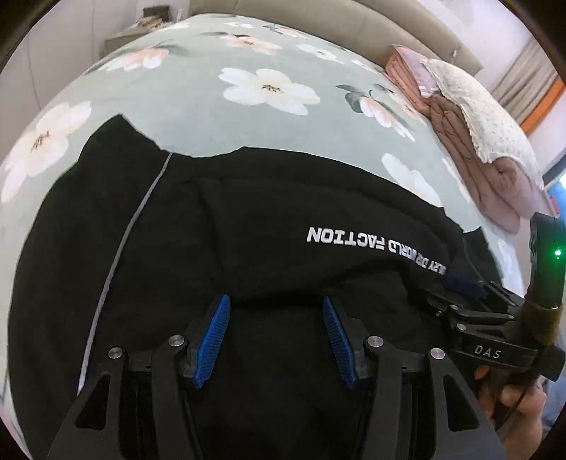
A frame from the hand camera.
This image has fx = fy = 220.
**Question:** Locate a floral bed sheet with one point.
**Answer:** (198, 105)

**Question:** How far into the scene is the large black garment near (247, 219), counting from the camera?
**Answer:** 13.6cm

